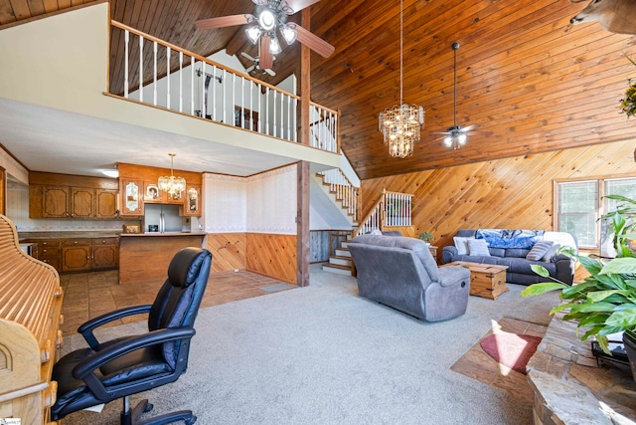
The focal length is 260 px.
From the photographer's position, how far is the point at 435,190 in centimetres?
716

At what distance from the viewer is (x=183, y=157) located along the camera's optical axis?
15.6 feet

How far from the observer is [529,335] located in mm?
2779

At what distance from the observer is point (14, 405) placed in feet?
2.61

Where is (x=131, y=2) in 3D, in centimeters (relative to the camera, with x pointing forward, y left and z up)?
(385, 272, 306)

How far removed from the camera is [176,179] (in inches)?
197

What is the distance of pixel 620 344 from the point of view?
1.59m

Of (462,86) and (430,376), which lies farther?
(462,86)

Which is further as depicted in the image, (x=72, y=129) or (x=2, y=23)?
(x=72, y=129)

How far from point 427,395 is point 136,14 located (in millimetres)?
6189

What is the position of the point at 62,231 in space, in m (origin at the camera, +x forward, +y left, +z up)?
(5.91, 5.73, -0.42)

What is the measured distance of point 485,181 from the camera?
20.9ft

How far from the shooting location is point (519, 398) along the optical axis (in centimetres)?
180

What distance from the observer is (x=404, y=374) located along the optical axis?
2.09 meters

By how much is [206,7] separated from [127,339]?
5821 millimetres

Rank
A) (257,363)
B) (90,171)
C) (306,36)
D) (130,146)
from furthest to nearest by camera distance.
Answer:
(90,171), (130,146), (306,36), (257,363)

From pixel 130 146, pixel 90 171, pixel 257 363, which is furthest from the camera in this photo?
pixel 90 171

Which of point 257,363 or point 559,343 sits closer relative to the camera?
point 559,343

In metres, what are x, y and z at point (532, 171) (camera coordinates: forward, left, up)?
(5.77, -4.69, 0.89)

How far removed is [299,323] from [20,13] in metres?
4.08

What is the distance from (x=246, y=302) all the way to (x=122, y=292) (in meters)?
2.20

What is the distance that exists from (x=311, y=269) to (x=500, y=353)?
15.1 feet

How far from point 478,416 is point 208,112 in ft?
22.7
